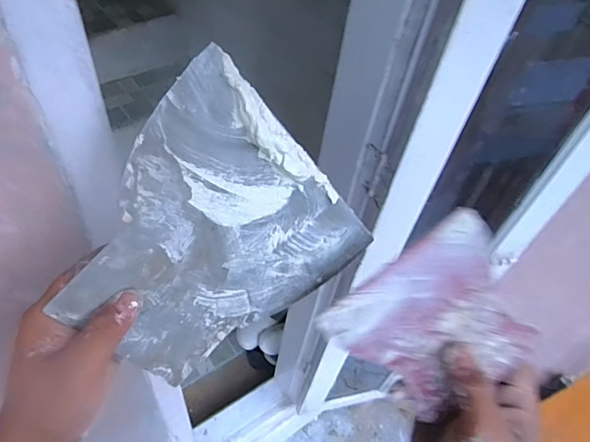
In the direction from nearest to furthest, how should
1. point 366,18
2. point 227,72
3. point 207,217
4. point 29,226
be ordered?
1. point 227,72
2. point 207,217
3. point 29,226
4. point 366,18

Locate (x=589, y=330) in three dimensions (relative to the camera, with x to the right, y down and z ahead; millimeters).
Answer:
(738, 276, 1178)

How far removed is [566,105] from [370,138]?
263 millimetres

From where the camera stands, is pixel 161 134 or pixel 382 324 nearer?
pixel 161 134

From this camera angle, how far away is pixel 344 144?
0.661 meters

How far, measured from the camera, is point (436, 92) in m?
0.497

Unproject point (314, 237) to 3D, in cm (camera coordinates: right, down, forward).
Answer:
(1.4, 1.3, 33.9)

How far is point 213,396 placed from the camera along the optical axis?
1.686 m

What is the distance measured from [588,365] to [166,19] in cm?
173.3

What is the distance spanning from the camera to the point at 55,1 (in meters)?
0.247

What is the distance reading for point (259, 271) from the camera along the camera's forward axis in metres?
0.331

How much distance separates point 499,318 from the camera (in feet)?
1.020

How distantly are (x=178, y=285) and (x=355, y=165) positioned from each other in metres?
0.414

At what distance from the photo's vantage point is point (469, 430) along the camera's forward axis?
0.944 feet

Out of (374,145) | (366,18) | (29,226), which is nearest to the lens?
(29,226)

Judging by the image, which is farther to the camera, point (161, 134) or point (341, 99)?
point (341, 99)

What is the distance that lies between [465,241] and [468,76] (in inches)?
10.26

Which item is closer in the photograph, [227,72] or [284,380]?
[227,72]

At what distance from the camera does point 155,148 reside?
0.264 metres

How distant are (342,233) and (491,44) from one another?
27.7 centimetres

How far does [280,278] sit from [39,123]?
0.195 m

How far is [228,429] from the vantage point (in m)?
1.417

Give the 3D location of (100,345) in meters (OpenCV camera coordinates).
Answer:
(-0.119, 0.076, 0.272)
